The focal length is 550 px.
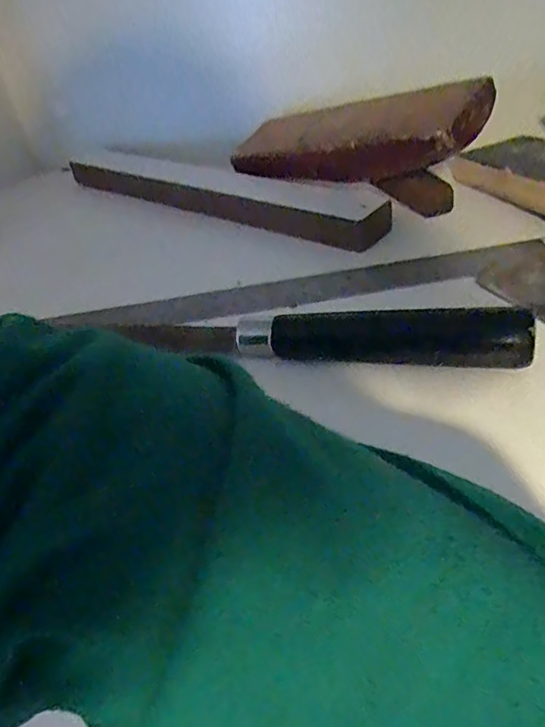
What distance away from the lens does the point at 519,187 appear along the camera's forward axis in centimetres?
32.2

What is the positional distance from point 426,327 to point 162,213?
0.289 meters

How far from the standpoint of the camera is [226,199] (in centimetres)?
38.8

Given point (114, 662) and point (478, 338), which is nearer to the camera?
point (114, 662)

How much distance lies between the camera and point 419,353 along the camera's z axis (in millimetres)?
238

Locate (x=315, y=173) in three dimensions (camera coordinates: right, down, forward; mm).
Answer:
(29, -127, 365)

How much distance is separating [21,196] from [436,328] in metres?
0.500

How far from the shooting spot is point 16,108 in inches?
17.72

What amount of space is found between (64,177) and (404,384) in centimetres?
46.4

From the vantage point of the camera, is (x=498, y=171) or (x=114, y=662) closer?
(x=114, y=662)

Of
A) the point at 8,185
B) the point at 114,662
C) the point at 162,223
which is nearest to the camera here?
the point at 114,662

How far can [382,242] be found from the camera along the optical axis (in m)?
0.337

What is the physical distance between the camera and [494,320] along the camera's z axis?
0.224m

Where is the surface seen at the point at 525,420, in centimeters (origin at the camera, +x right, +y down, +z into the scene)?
(9.6, 2.1, 20.7)

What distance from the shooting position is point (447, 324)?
23.3cm

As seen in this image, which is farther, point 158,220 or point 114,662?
point 158,220

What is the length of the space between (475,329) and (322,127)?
8.27 inches

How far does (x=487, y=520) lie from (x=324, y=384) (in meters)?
0.116

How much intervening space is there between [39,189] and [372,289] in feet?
1.398

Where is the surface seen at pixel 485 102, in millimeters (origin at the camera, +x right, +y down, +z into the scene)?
(114, -140, 293)

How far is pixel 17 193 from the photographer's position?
1.850 feet

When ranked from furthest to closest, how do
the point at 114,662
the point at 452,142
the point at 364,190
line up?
the point at 364,190
the point at 452,142
the point at 114,662

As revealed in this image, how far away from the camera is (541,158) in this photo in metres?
0.339
